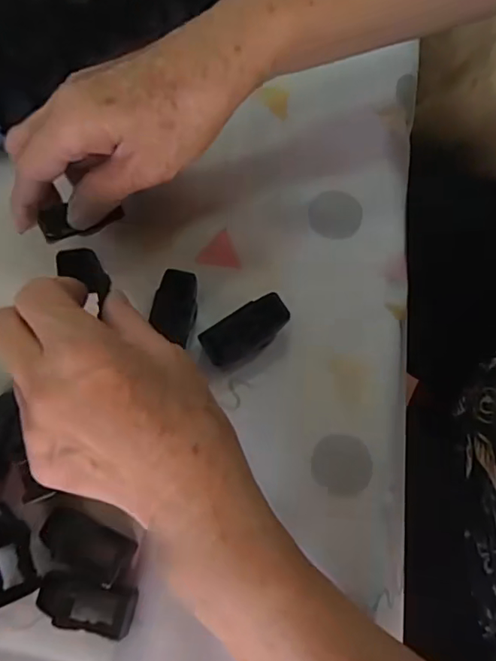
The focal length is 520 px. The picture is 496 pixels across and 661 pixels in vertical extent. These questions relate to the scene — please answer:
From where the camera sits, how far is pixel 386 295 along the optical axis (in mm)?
307

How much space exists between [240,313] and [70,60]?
197 millimetres

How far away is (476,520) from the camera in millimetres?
340

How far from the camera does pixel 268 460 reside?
0.923 ft

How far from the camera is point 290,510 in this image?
0.276 metres

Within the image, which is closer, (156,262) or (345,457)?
(345,457)

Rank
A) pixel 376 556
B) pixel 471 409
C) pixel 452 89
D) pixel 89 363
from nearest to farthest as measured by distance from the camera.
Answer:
pixel 89 363, pixel 376 556, pixel 471 409, pixel 452 89

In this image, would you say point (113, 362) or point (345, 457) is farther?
point (345, 457)

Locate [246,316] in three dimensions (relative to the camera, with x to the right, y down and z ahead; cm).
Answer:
(-0.1, -0.8, 29.0)

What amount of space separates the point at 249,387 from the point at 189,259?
0.085 m

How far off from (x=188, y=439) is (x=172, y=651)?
128 mm

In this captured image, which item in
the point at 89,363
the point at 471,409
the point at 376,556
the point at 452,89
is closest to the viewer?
the point at 89,363

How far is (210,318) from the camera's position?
12.20 inches

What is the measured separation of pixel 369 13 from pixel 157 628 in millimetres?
318

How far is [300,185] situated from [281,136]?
3.4cm

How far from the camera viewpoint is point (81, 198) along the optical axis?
0.274 metres

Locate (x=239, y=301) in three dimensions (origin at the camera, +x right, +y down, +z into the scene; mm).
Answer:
(-5, -17, 310)

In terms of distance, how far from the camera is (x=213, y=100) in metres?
0.245

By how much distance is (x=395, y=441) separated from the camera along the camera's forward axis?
290 mm

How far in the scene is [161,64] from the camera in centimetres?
23.9

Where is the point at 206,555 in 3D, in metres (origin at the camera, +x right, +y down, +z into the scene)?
(-0.016, 0.087, 0.203)

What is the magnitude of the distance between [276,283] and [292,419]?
80 millimetres

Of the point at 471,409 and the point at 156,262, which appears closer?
the point at 156,262
